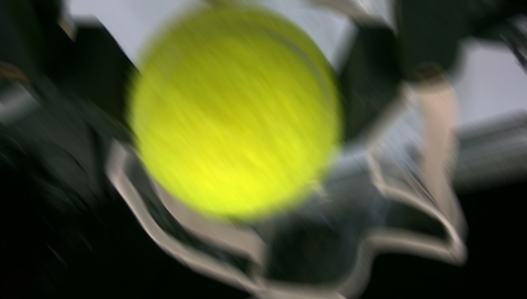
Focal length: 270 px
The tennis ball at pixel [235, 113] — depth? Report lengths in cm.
6.5cm

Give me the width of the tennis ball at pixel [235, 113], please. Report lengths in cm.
6.2cm

